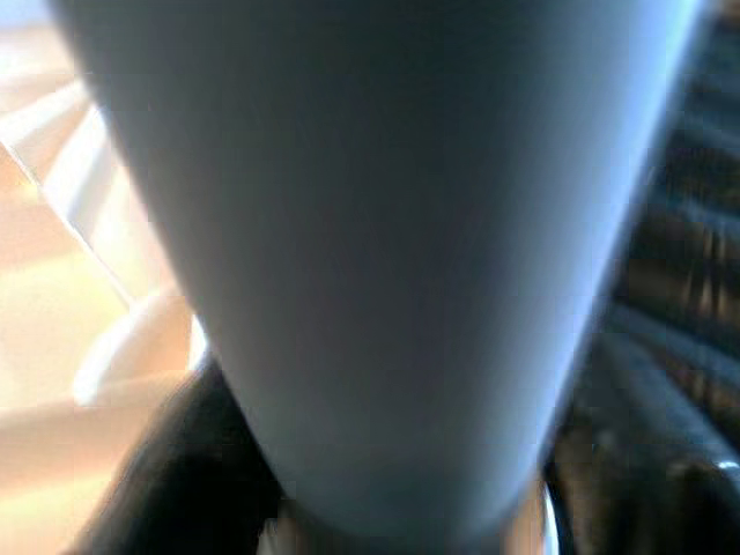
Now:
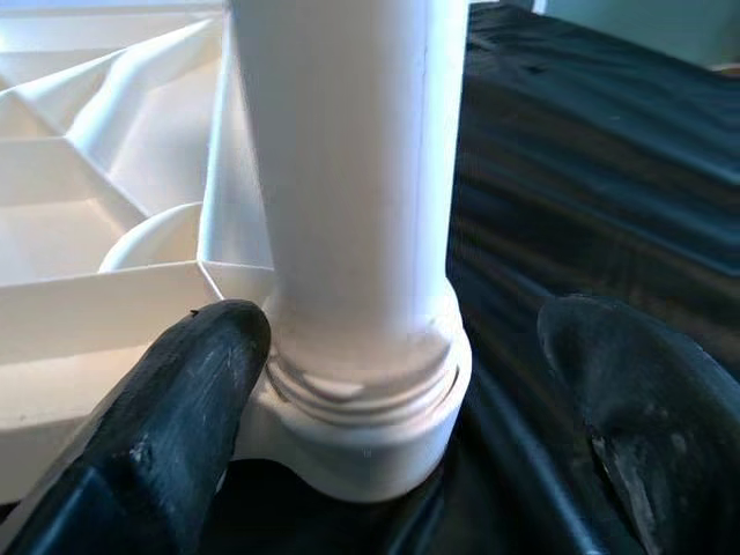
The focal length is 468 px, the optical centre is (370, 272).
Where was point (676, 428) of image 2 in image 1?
on the gripper
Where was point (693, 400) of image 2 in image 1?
on the gripper
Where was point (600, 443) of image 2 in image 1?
on the gripper
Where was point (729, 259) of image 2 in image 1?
out of view
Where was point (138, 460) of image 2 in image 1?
on the gripper
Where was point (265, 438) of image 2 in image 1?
out of view
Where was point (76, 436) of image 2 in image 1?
on the gripper
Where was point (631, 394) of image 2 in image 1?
on the gripper
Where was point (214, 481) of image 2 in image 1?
on the gripper
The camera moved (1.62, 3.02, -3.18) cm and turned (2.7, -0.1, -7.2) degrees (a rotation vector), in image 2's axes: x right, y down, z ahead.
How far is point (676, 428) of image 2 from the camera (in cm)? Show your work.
In image 1: it moves with the camera, so can't triangulate
Depth ≈ 6.2 cm
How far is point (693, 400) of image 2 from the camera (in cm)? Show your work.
In image 1: it moves with the camera, so can't triangulate
Depth ≈ 6.2 cm
